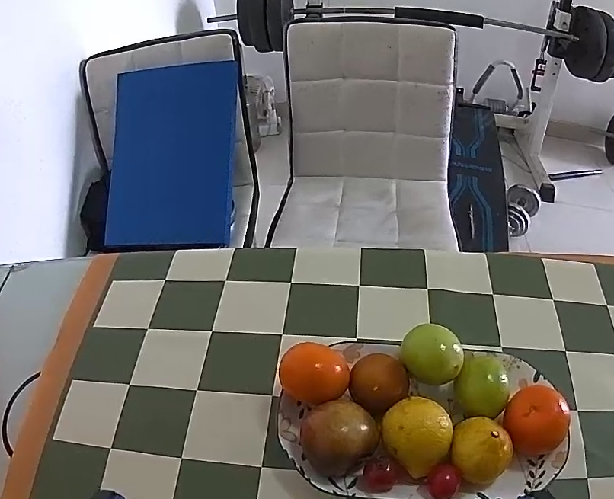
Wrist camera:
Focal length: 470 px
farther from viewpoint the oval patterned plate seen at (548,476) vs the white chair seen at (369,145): The white chair.
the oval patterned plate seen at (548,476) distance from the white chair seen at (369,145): 93.0 centimeters.
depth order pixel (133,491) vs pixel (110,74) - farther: Pixel (110,74).
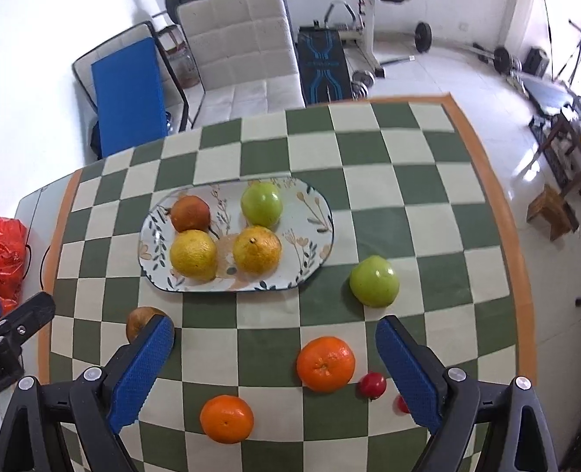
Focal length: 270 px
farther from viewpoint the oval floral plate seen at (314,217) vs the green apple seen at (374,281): The oval floral plate.
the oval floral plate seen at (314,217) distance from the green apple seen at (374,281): 11.6 centimeters.
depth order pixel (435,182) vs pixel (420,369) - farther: Pixel (435,182).
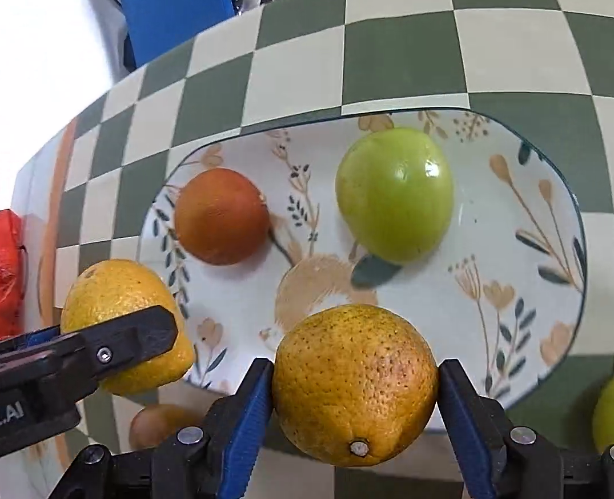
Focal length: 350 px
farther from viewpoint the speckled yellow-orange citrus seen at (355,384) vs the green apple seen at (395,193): The green apple.
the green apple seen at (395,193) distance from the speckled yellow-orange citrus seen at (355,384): 7.8 centimeters.
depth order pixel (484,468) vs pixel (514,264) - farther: Pixel (514,264).
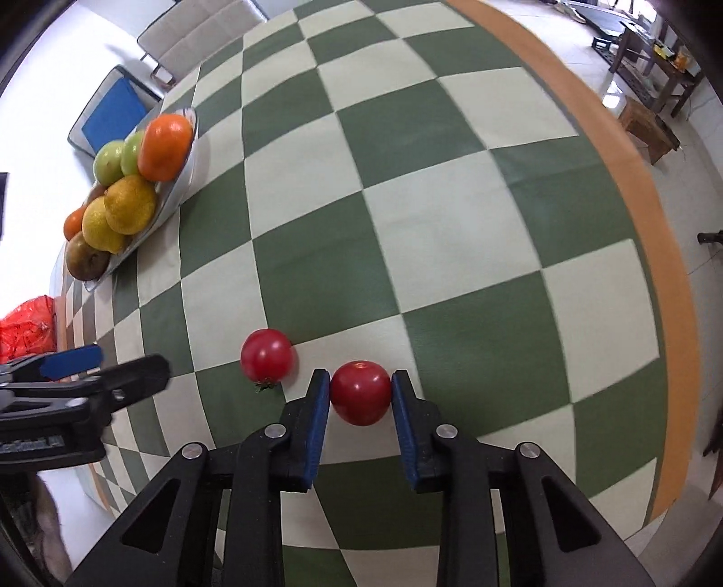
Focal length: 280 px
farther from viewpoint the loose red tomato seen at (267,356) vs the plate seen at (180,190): The plate.
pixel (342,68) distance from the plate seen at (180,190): 16.5 centimeters.
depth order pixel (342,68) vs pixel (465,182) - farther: Pixel (342,68).
